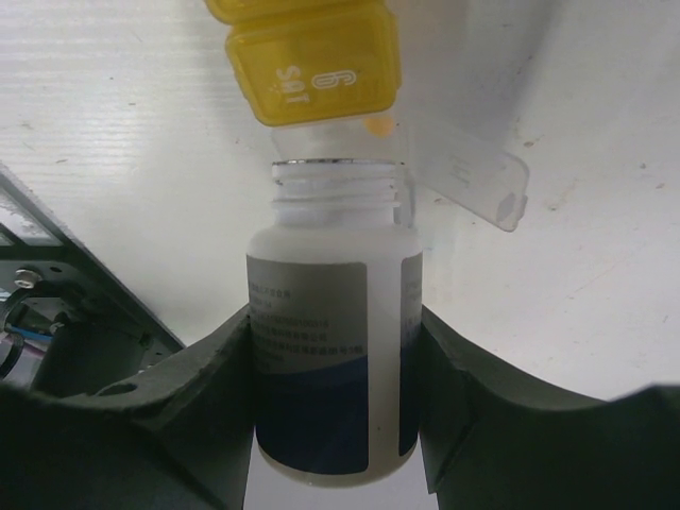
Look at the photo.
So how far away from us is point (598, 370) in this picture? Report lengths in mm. 352 mm from the camera.
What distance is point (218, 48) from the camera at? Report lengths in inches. The camera is 4.9 in from point (218, 48).
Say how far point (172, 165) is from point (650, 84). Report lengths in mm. Close to 171 mm.
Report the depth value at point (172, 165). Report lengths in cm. It's roughly 16.8 cm from the lens.
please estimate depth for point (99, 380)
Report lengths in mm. Approximately 270 mm.
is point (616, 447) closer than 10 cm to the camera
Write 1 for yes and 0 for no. 1
